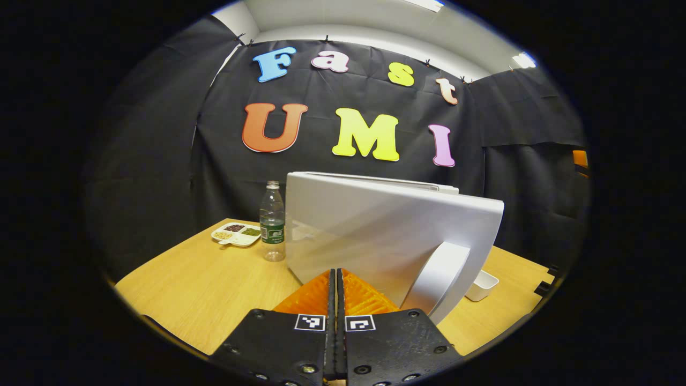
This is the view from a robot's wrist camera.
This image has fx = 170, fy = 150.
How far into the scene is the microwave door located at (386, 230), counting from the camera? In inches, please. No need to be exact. The range from the camera to the microwave door located at (386, 230) is 6 inches.
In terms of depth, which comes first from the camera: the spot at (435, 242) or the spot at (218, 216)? The spot at (435, 242) and the spot at (218, 216) differ in depth, and the closer of them is the spot at (435, 242).
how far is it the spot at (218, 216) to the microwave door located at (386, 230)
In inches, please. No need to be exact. The 3D distance between the spot at (218, 216) and the microwave door located at (386, 230) comes to 32 inches.
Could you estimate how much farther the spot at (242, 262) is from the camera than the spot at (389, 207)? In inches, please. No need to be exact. Relative to the camera, the spot at (242, 262) is deeper than the spot at (389, 207) by 7 inches.
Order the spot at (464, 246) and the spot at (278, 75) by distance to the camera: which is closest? Of the spot at (464, 246) and the spot at (278, 75), the one in front from the camera's view is the spot at (464, 246).
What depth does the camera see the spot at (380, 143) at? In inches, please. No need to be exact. The distance from the camera to the spot at (380, 143) comes out to 32 inches.
